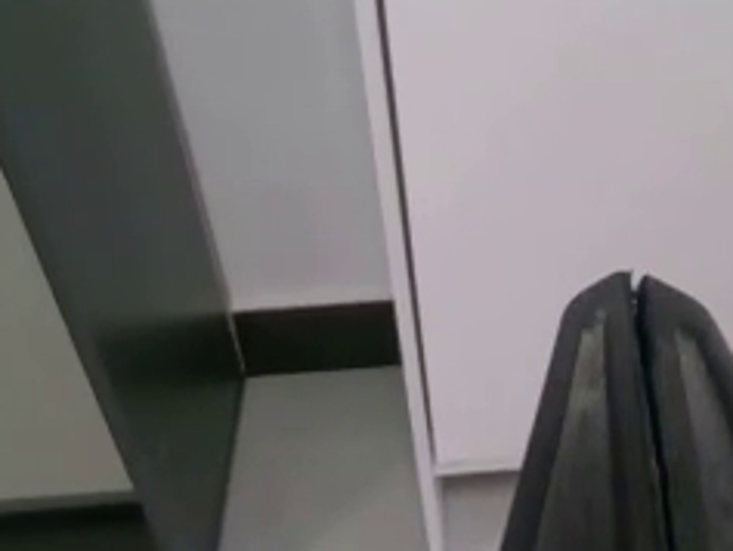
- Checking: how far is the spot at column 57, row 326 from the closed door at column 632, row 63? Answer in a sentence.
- The direct distance between the spot at column 57, row 326 and the closed door at column 632, row 63 works out to 334 mm.
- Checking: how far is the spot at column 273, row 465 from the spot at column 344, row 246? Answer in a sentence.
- The direct distance between the spot at column 273, row 465 and the spot at column 344, row 246 works out to 194 mm.
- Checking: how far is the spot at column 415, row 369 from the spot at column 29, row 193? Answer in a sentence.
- The direct distance between the spot at column 415, row 369 and the spot at column 29, row 193 works out to 220 mm.
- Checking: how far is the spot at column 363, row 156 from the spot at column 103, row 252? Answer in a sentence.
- The direct distance between the spot at column 363, row 156 and the spot at column 103, row 252 works out to 262 mm.
